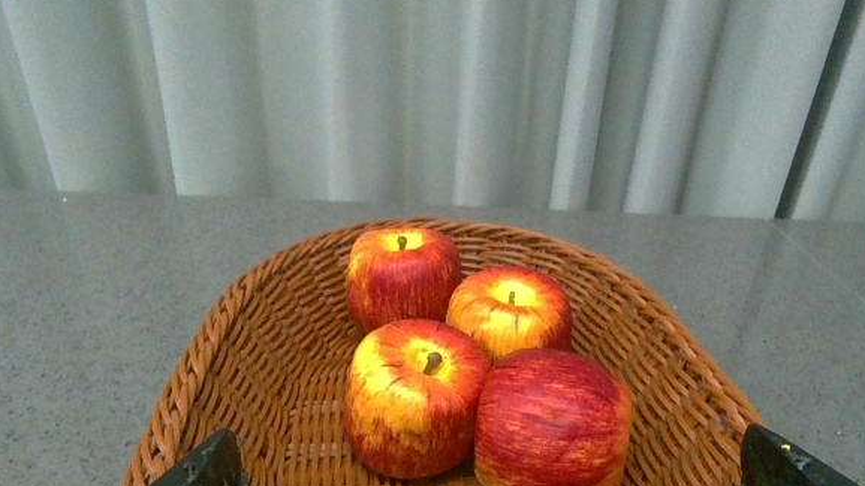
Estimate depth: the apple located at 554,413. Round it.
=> Roughly 9 inches.
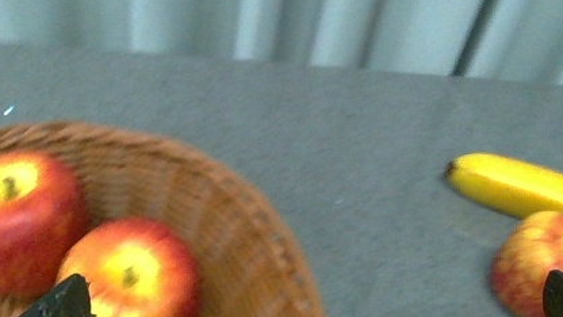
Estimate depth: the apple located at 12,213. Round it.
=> Roughly 10 inches.
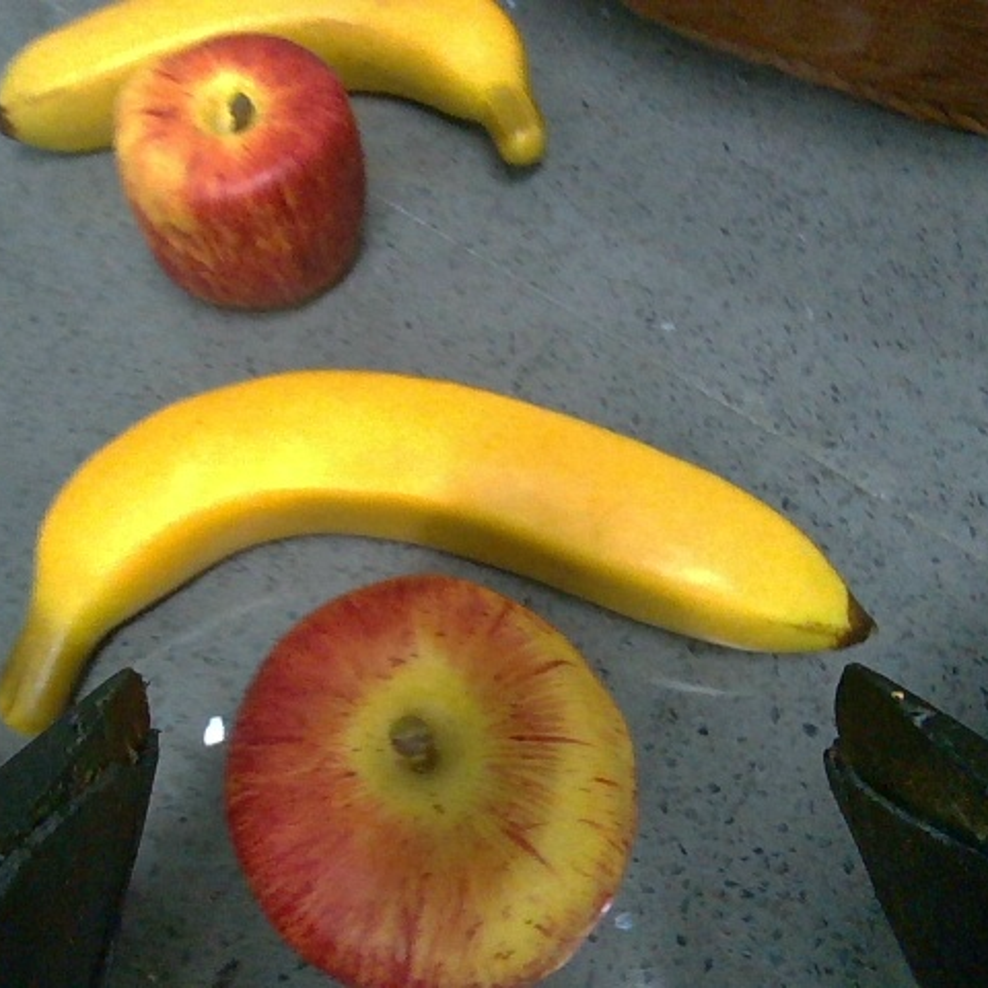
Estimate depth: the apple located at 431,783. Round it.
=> Roughly 5 inches.
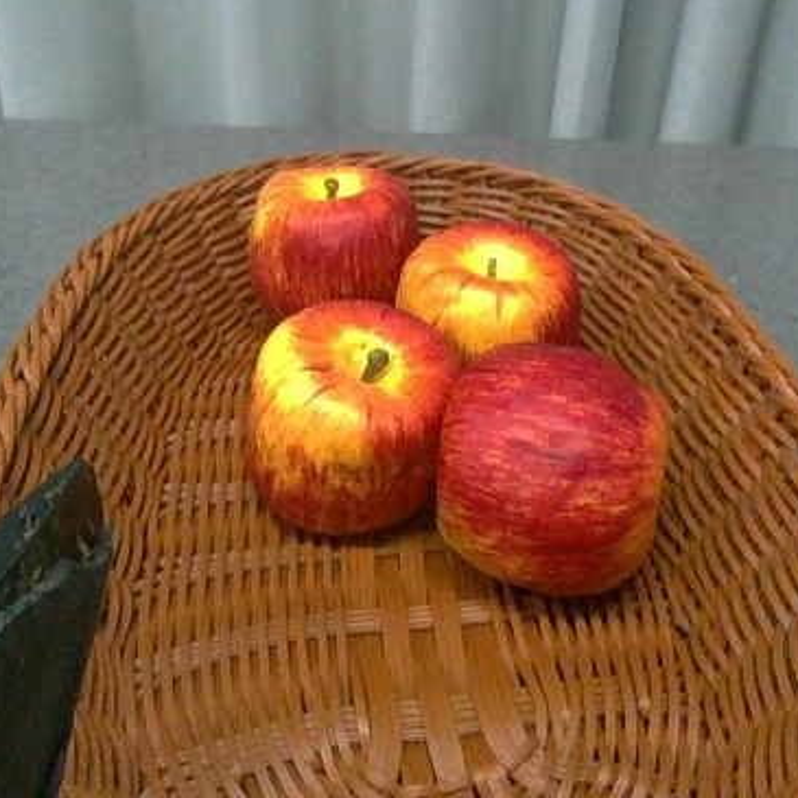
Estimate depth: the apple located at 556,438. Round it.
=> Roughly 9 inches.
